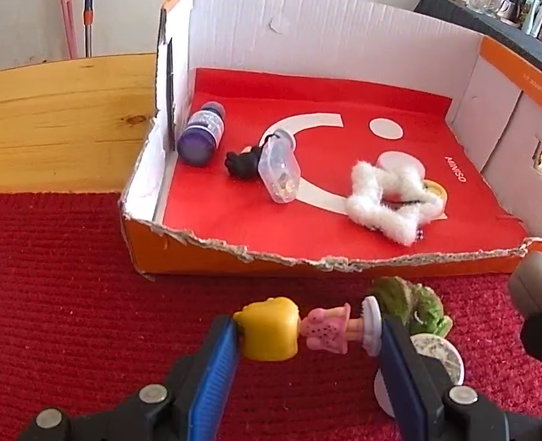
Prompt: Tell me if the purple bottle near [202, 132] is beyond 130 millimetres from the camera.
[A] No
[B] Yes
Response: B

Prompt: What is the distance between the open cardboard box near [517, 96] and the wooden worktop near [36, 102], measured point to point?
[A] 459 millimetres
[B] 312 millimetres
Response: A

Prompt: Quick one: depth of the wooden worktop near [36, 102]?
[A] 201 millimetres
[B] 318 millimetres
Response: B

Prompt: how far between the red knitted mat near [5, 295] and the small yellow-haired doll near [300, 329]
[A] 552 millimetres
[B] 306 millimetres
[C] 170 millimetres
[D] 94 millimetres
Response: C

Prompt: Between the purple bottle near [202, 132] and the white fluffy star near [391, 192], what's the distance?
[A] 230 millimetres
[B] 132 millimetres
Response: B

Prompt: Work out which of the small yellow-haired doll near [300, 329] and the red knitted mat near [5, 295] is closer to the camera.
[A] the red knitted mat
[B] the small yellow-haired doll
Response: B

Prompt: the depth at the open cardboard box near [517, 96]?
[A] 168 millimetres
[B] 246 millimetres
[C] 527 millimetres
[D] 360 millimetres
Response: B

